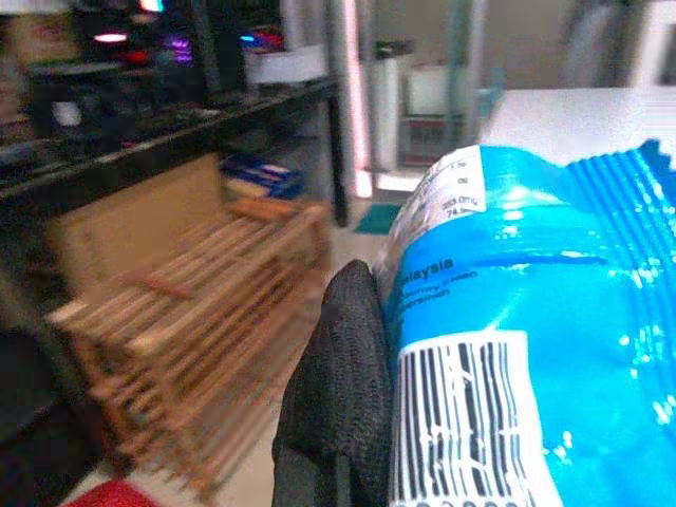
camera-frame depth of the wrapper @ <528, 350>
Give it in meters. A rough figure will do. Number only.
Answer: 0.06
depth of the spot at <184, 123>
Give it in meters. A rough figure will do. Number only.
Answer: 1.06
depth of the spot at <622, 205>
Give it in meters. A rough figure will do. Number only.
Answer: 0.08
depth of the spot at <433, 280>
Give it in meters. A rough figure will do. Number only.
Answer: 0.07
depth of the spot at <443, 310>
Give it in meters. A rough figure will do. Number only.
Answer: 0.06
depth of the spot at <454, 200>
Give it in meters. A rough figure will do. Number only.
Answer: 0.08
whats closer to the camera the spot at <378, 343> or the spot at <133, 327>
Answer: spot at <378, 343>
